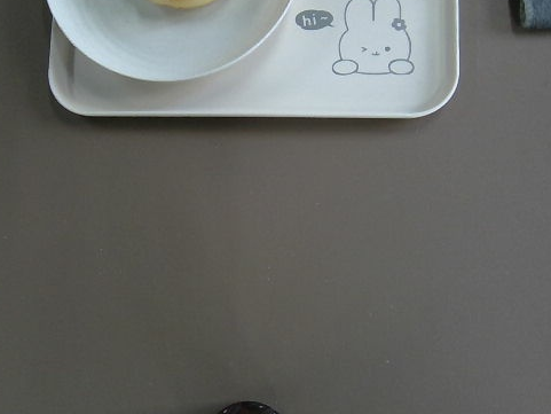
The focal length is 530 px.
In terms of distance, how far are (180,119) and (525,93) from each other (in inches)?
9.99

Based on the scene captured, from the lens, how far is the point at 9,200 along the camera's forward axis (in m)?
0.400

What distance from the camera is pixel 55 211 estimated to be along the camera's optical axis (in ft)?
1.304

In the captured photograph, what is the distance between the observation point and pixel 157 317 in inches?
15.18

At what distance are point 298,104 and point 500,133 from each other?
147mm

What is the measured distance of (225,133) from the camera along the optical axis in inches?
15.75

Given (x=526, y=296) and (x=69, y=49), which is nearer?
(x=526, y=296)

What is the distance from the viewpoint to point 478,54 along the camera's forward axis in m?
0.401

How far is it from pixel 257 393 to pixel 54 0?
327 millimetres

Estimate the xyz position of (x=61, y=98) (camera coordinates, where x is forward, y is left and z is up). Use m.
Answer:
(0.397, 0.164, 0.083)

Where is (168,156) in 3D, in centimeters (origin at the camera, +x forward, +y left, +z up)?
(39.9, 8.1, 3.8)

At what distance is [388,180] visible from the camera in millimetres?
392

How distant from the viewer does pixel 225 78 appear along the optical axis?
403mm

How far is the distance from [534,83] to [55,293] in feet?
1.265

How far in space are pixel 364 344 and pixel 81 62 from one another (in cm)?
30.3

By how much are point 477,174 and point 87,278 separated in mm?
296

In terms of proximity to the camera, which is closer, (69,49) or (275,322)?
(275,322)

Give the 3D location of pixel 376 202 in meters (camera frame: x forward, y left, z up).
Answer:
(0.390, -0.073, 0.003)

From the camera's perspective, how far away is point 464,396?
373mm

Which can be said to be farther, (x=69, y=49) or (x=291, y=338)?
(x=69, y=49)

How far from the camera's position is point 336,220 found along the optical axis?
390mm
